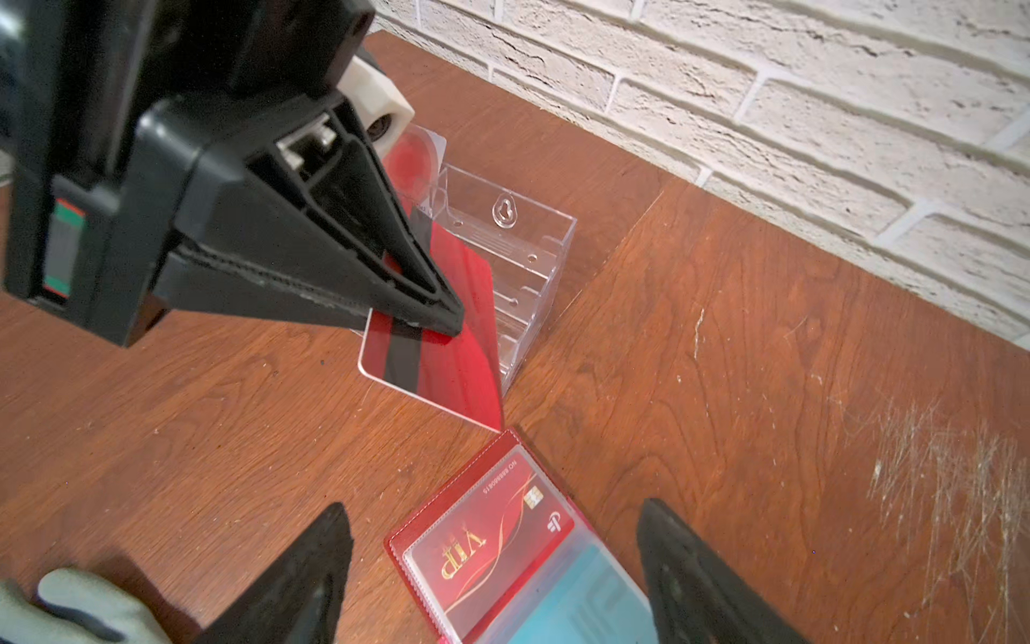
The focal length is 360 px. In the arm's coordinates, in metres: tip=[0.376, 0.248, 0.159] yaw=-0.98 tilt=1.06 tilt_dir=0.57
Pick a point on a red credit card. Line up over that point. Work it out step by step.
Red credit card: at (470, 562)
Going straight down, the gripper lands at: (480, 548)
Offset right in the image ≈ -0.005 m
Offset up in the image ≈ -0.006 m
Image right, in the arm's axes = (cos(yaw), sin(yaw)) = (cos(-0.98), sin(-0.98)) = (0.557, -0.830)
Image up, in the arm's axes = (-sin(yaw), cos(yaw)) = (0.830, 0.557)
Move = offset right × image right + offset up × image up = -0.005 × (0.557, -0.830) + (-0.006) × (0.830, 0.557) = (-0.008, 0.001) m
New position = tip + move = (0.376, 0.248) + (-0.008, 0.001) = (0.368, 0.249) m
Length of the move = √((-0.008)² + 0.001²) = 0.008 m
Lined up to begin with (within 0.02 m)? 0.008 < 0.02, so yes
